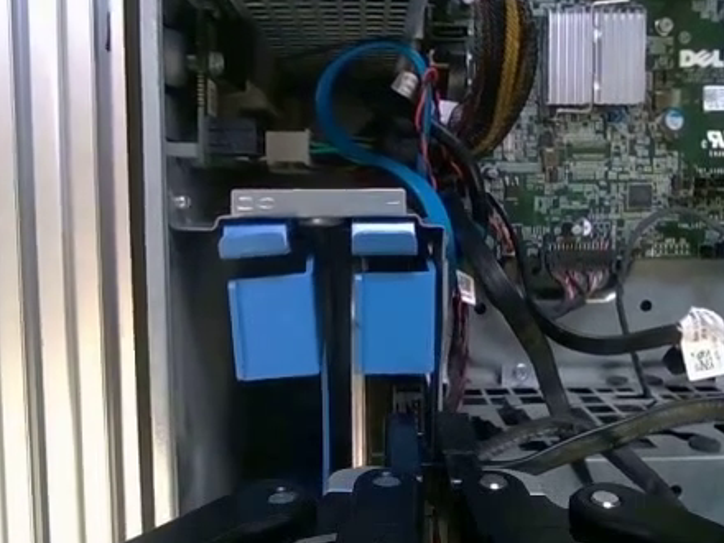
What is the true 3D distance from pixel (690, 76) to pixel (51, 218)? Answer in cm. Return JSON. -> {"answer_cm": 31.3}
how much farther is pixel (431, 37) compared to pixel (158, 257)
Answer in cm. Return JSON. -> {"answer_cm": 12.9}
Work out how far pixel (690, 76) is from the camera's viewpoint. Answer in cm. Return JSON. -> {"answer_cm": 29.0}
From the camera's viewpoint, is pixel (344, 328) closer in than pixel (723, 249)? Return JSON. -> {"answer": true}
How far from the camera would you say pixel (525, 199) is? Answer in cm. Return JSON. -> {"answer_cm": 29.7}
Any idea how far pixel (723, 249) is from pixel (344, 328)? Answer in cm. Return JSON. -> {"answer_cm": 20.6}
21 centimeters: is pixel (51, 218) farther than that from the camera? Return JSON. -> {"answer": true}
